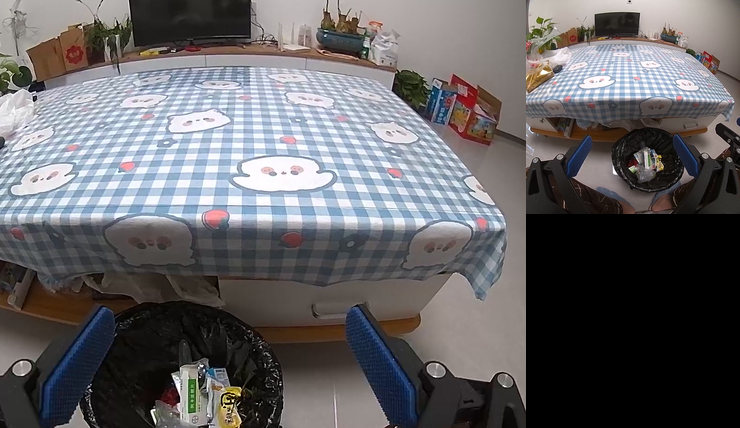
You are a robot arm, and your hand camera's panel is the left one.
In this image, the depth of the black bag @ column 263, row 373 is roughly 13.9 inches.
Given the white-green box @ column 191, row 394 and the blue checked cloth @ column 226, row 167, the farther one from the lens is the white-green box.
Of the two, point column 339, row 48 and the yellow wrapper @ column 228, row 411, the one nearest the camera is the yellow wrapper @ column 228, row 411.
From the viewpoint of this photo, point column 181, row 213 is 11.0 inches away.
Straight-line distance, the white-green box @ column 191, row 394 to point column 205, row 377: 1.6 inches.
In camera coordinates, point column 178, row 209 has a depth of 11.2 inches.
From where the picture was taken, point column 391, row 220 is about 11.5 inches away.
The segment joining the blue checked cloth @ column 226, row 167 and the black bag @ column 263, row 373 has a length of 11.0 inches.
